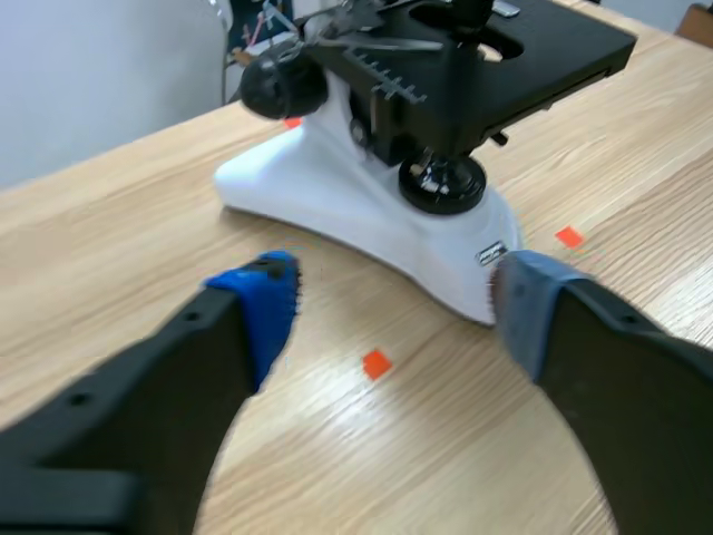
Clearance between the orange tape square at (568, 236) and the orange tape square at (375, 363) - 19.5 cm
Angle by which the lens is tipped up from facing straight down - 38 degrees
